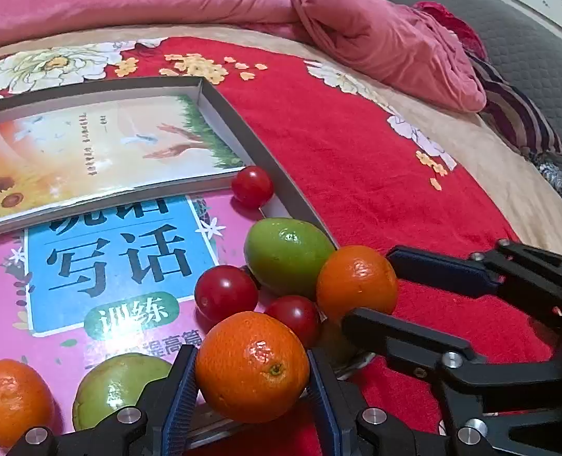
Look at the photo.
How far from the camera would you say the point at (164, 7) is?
19.6 in
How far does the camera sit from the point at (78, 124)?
8.8 in
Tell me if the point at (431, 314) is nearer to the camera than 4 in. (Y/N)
N
